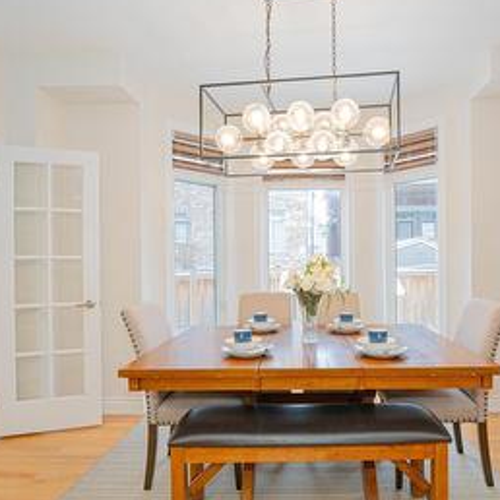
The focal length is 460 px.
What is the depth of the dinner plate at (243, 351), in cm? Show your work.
Opposite edges: (221, 350), (270, 350)
Actual size: about 22.7 cm
Size in pixels = 270 - 221 = 49 px
Distance from the camera = focal length * actual size / size in pixels = 460 * 22.7 / 49 = 213.1 cm
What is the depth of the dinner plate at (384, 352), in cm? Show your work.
Opposite edges: (355, 350), (407, 350)
Actual size: about 23.9 cm
Size in pixels = 407 - 355 = 52 px
Distance from the camera = focal length * actual size / size in pixels = 460 * 23.9 / 52 = 211.4 cm
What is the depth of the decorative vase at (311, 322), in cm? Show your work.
Opposite edges: (310, 306), (310, 345)
Actual size: about 21.6 cm
Size in pixels = 345 - 306 = 39 px
Distance from the camera = focal length * actual size / size in pixels = 460 * 21.6 / 39 = 254.8 cm
